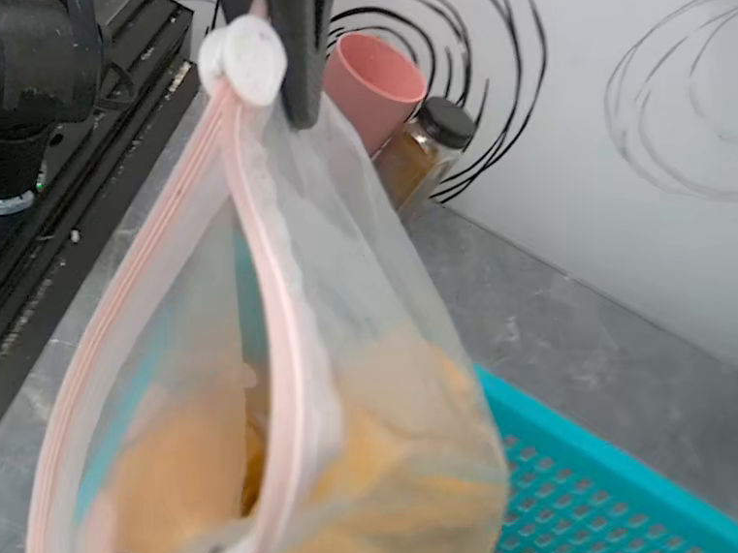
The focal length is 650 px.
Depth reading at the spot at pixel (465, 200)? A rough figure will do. 0.73 m.
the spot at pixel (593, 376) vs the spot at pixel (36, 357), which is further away The spot at pixel (593, 376).
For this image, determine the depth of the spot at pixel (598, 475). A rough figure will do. 0.39 m.
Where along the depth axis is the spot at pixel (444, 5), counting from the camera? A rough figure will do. 0.61 m.
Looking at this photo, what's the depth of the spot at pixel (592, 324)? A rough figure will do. 0.66 m.
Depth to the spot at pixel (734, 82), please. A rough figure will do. 0.63 m.
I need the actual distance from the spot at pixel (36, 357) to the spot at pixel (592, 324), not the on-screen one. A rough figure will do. 0.48 m.
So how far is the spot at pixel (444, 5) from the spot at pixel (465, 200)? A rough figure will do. 0.20 m.
